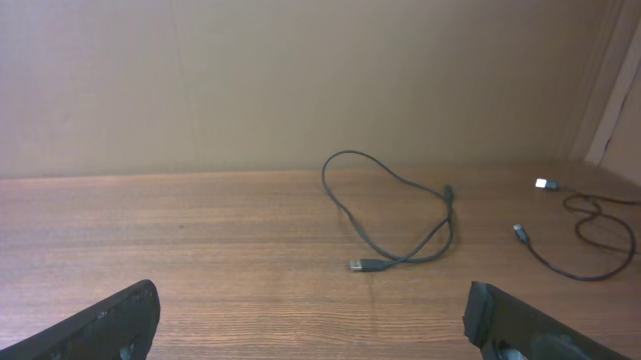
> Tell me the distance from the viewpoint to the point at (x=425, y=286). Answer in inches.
It's about 13.7in away.
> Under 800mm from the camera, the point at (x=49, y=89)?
Yes
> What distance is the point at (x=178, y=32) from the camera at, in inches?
21.1in.
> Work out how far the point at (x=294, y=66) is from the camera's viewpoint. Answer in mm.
The camera is 562mm from the point at (x=294, y=66).
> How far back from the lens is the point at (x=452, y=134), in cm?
Its depth is about 61.8cm.
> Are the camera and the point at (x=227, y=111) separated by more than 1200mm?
No
